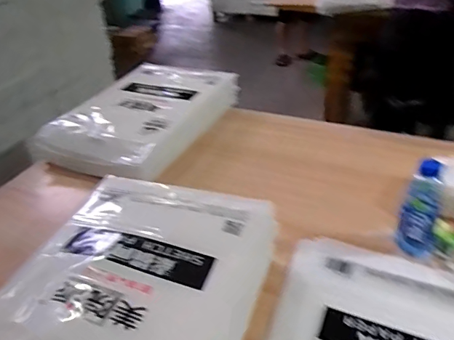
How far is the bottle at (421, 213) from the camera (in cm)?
84.4
